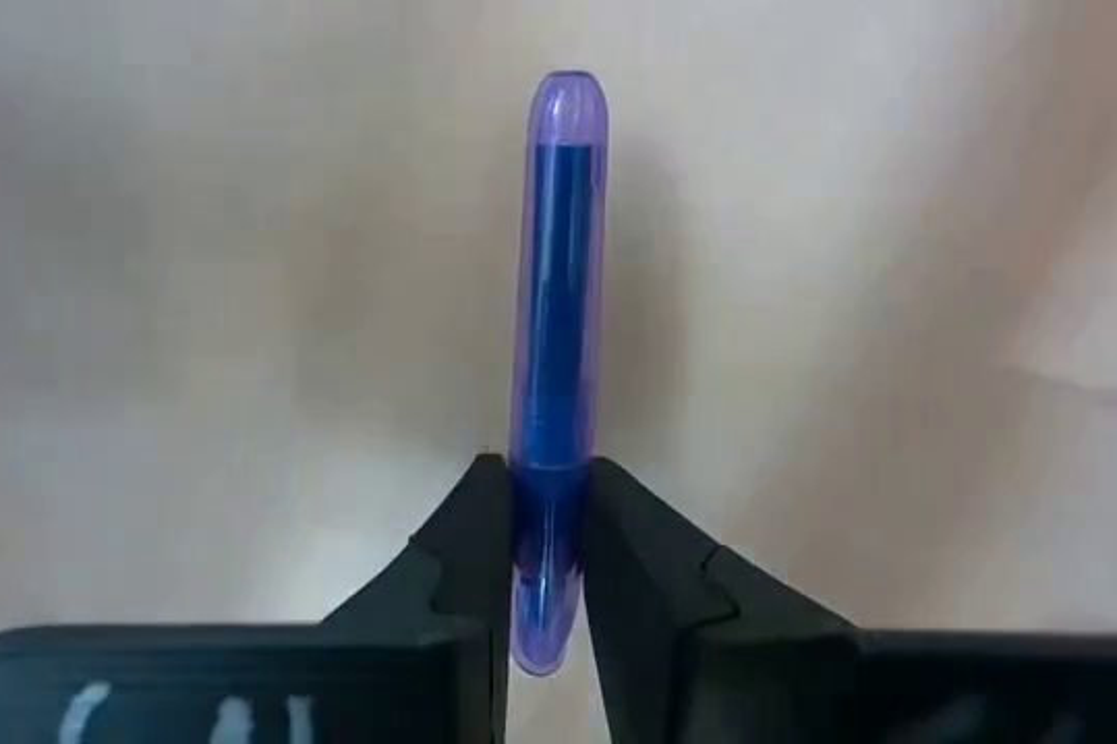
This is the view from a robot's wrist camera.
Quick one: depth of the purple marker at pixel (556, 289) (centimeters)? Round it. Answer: 8
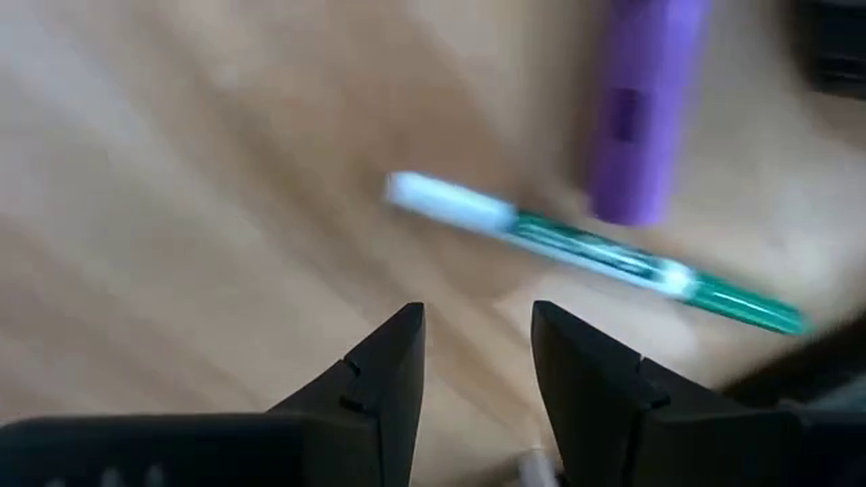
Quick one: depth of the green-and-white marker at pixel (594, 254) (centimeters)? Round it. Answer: 12
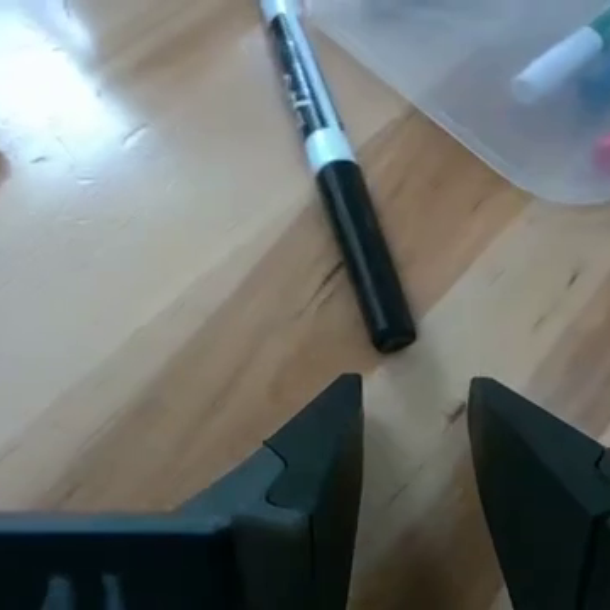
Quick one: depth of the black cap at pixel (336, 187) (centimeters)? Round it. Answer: 13
